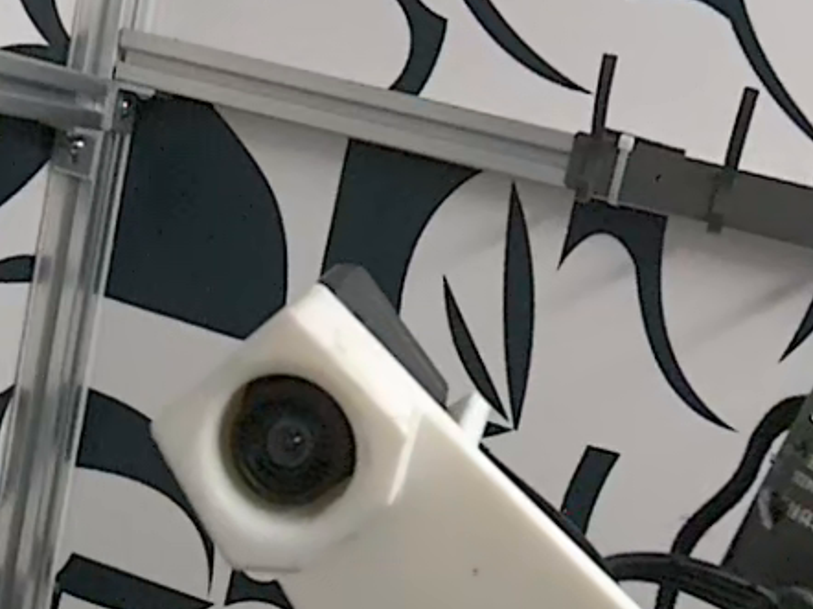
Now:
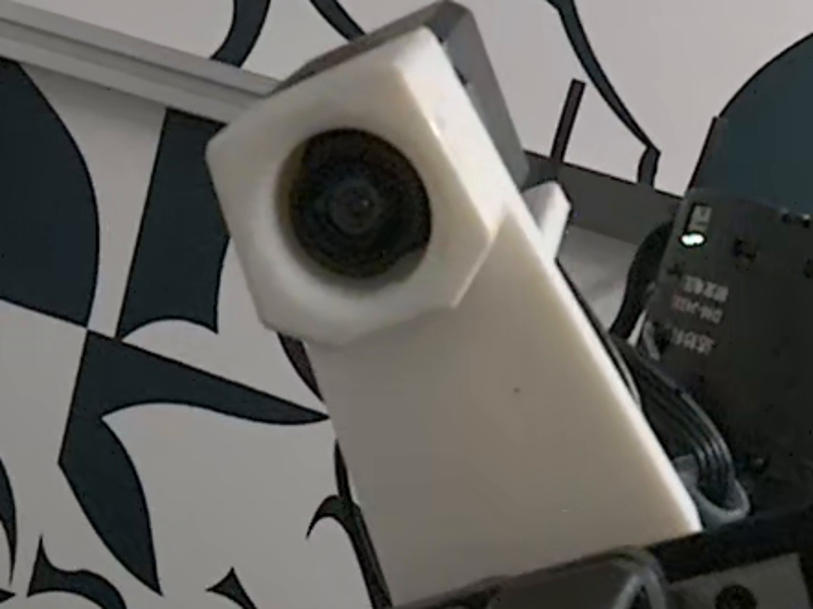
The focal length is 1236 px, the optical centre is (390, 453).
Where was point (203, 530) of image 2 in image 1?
hidden
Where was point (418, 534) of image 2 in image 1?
moved
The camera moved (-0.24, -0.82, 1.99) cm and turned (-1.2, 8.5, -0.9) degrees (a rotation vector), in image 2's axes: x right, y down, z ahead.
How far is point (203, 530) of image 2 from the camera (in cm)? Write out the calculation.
Match in image 1: hidden, so can't triangulate
Depth ~ 77.0 cm
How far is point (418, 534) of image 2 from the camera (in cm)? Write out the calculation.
Match in image 1: it moved, so can't triangulate
Depth ~ 18.7 cm
